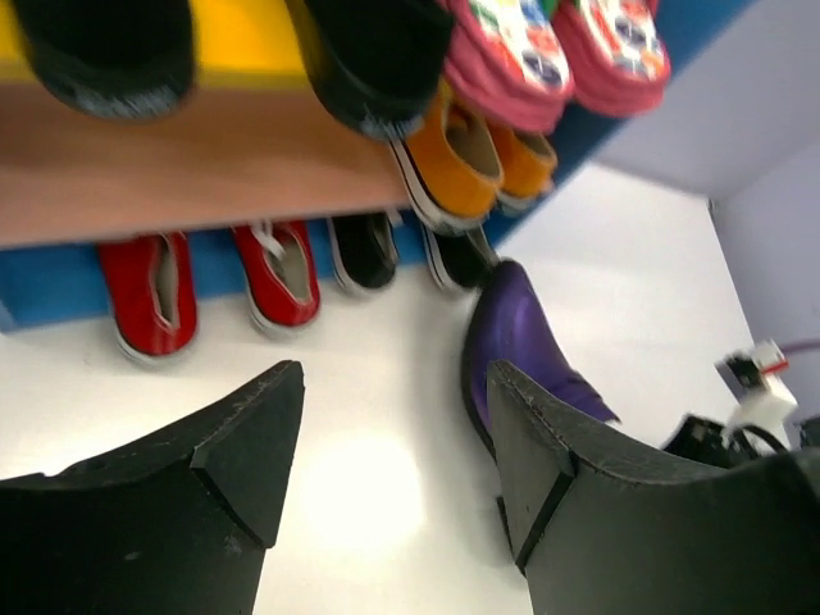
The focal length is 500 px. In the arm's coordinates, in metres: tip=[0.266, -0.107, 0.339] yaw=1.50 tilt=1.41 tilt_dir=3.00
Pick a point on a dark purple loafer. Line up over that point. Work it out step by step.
Dark purple loafer: at (508, 329)
Where the gripper would land: (250, 511)
Offset right in the picture: about 0.194 m
Offset up in the picture: about 0.152 m
Picture right, in the arm's axes = (cos(yaw), sin(yaw)) = (cos(1.50), sin(1.50)) = (0.071, 0.997)
Picture up, in the arm's axes = (-sin(yaw), cos(yaw)) = (-0.997, 0.071)
Move = offset right * picture right + offset up * picture up = 0.194 * (0.071, 0.997) + 0.152 * (-0.997, 0.071) = (-0.138, 0.204) m
Target = tip + move = (0.266, -0.107) + (-0.138, 0.204) = (0.128, 0.097) m
Distance to move = sqrt((-0.138)^2 + 0.204^2) = 0.246 m
Already lined up (within 0.02 m)? 0.246 >= 0.02, so no
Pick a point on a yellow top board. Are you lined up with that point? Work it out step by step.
Yellow top board: at (249, 50)
Where the gripper would land: (250, 511)
Offset right in the picture: about -0.063 m
Offset up in the picture: about 0.181 m
Picture right, in the arm's axes = (cos(yaw), sin(yaw)) = (cos(1.50), sin(1.50)) = (0.071, 0.997)
Picture up, in the arm's axes = (-sin(yaw), cos(yaw)) = (-0.997, 0.071)
Move = offset right * picture right + offset up * picture up = -0.063 * (0.071, 0.997) + 0.181 * (-0.997, 0.071) = (-0.185, -0.050) m
Target = tip + move = (0.266, -0.107) + (-0.185, -0.050) = (0.081, -0.157) m
Distance to move = sqrt((-0.185)^2 + (-0.050)^2) = 0.192 m
Lined up (within 0.02 m)? 0.192 >= 0.02, so no
